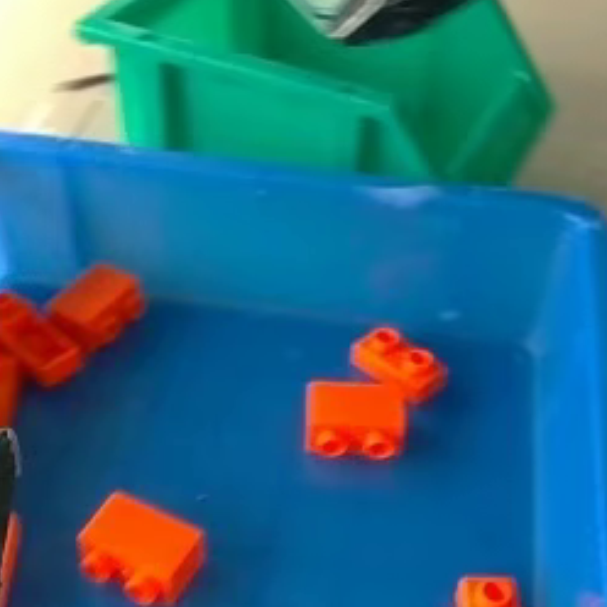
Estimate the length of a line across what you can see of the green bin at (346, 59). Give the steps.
True size ≈ 18.1 cm
Endpoints: (76, 28), (543, 83)
Size in pixels = √((543 - 76)² + (83 - 28)²) = 470 px
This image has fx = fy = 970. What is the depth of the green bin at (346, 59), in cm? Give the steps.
Distance = focal length × true size / size in pixels = 970 × 18.1 / 470 = 37.4 cm
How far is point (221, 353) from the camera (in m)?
0.342
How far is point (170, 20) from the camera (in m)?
0.405
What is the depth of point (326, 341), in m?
0.345
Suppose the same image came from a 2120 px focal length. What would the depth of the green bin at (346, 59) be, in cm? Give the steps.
Distance = focal length × true size / size in pixels = 2120 × 18.1 / 470 = 81.6 cm
